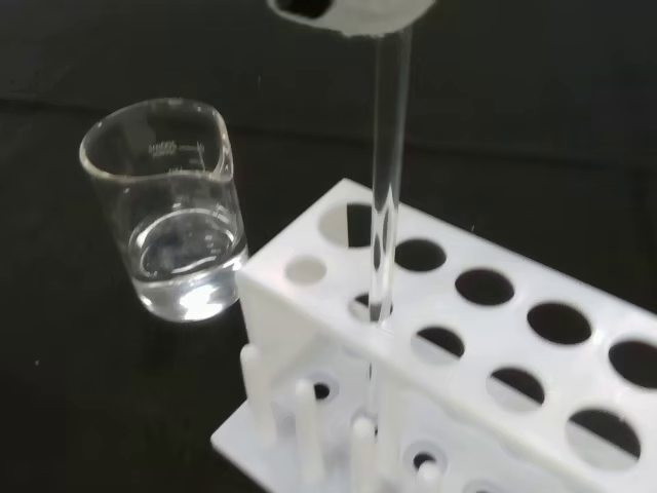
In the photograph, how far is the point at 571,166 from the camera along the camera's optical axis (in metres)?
0.419

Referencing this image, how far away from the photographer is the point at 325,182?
16.63 inches

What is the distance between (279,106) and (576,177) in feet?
0.740

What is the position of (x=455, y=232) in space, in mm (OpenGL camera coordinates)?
(50, 6, -252)

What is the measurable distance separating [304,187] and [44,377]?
193 millimetres

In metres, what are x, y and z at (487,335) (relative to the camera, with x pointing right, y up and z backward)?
(0.053, -0.030, -0.215)

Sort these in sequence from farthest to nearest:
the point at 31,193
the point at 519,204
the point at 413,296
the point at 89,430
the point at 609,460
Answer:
the point at 31,193
the point at 519,204
the point at 89,430
the point at 609,460
the point at 413,296

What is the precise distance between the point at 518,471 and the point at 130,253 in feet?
0.679

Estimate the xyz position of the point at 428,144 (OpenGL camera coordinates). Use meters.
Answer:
(0.069, 0.074, -0.446)

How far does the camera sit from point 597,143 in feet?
1.429

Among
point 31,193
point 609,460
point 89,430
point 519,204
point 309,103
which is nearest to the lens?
point 609,460

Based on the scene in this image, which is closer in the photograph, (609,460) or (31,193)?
(609,460)

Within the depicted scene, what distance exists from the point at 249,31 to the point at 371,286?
44.1cm

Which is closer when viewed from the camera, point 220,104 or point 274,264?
point 274,264

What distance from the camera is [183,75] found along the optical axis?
1.758ft

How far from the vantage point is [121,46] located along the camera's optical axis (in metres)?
0.580

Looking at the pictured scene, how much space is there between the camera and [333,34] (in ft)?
1.885

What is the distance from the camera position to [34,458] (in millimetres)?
288

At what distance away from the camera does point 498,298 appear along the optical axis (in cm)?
28.2

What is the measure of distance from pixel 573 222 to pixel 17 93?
0.447m

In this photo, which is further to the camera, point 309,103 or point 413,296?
point 309,103

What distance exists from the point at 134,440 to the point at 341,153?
9.39 inches

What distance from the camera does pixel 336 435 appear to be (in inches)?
11.18
